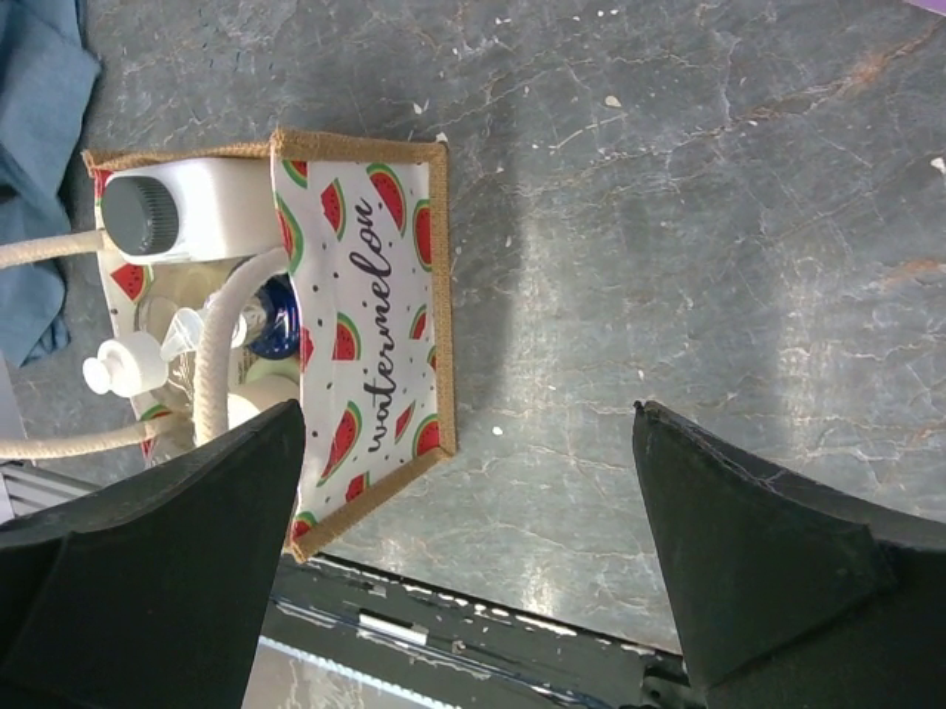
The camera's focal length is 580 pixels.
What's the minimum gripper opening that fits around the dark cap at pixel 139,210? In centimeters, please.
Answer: Around 3.6cm, I'd say.
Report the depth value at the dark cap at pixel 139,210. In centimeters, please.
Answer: Approximately 25.1cm.
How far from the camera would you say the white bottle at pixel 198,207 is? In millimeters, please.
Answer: About 258mm.
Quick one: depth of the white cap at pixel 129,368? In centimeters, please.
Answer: Somewhere near 28.4cm.
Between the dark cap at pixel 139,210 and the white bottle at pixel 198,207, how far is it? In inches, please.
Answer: approx 1.0in
